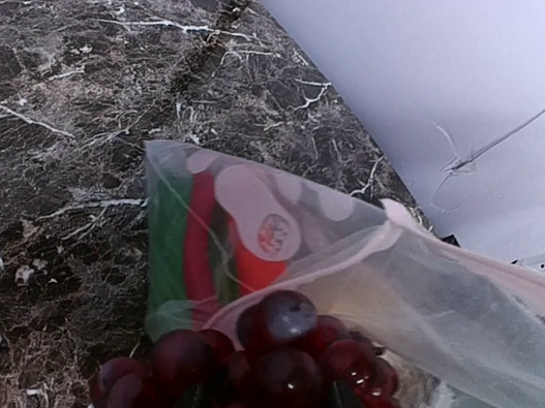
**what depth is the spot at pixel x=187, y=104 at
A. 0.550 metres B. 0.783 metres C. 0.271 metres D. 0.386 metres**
D

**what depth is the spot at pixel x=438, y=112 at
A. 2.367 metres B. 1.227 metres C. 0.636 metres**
C

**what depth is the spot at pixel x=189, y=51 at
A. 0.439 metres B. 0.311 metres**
A

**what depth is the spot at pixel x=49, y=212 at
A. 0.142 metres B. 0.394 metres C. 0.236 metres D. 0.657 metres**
C

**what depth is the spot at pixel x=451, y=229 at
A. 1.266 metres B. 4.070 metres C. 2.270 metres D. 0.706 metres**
D

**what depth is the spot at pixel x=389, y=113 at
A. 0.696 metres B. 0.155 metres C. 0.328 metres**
A

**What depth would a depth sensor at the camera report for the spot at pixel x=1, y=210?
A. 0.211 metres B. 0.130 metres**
A

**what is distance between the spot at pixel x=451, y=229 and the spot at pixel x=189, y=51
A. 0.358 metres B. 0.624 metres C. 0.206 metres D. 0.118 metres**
B

